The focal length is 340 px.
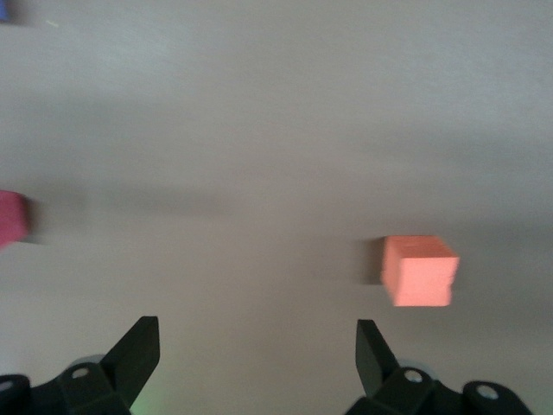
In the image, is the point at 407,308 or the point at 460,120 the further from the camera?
the point at 407,308

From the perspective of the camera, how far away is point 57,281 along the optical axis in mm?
458

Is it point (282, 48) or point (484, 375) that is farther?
point (484, 375)

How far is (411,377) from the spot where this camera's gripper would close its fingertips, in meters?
0.080

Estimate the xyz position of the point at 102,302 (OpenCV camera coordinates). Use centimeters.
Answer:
(-24.8, 12.8, 46.7)

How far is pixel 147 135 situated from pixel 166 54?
9.0 centimetres

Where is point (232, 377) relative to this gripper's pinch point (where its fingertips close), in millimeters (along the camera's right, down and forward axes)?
(-61, 189, 339)

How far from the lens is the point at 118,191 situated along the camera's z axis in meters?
0.409

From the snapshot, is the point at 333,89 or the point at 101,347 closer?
the point at 333,89

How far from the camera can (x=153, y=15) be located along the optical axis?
0.342 meters

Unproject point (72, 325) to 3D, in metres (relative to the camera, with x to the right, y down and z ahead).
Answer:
(-0.301, 0.166, 0.483)

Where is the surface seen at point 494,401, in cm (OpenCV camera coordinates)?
(6.0, 5.3, 9.2)

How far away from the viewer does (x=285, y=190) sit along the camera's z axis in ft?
1.311

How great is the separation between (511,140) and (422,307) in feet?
0.757

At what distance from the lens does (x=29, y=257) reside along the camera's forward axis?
447mm

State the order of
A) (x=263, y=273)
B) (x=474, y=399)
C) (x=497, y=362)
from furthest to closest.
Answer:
(x=497, y=362), (x=263, y=273), (x=474, y=399)

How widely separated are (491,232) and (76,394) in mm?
445

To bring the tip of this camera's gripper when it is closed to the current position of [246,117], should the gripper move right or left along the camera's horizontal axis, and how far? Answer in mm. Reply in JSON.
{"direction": "left", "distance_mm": 26}

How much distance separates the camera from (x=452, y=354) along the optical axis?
0.470 metres

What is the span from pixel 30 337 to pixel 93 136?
1.092ft

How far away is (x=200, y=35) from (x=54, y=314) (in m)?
0.429

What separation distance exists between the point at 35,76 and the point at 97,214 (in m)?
0.167

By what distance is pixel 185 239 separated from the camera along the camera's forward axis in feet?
1.403

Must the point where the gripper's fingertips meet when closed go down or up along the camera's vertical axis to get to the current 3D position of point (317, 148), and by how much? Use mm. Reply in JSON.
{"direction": "up", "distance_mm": 134}

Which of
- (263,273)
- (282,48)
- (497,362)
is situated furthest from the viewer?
(497,362)

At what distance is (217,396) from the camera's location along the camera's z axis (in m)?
0.517

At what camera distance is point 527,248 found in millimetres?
411
